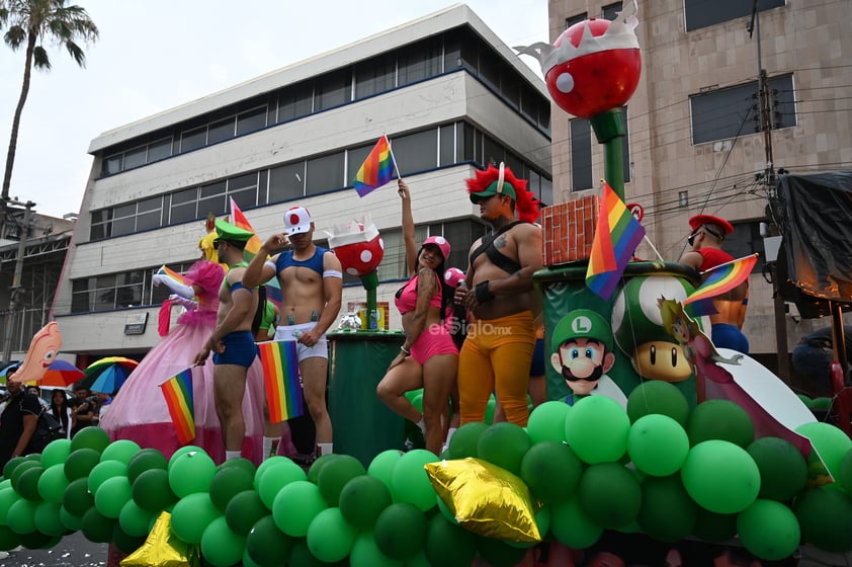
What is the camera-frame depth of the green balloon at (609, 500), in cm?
213.5
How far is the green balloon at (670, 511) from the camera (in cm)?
212.9
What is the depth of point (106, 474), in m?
3.484
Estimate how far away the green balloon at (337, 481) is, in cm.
265.8
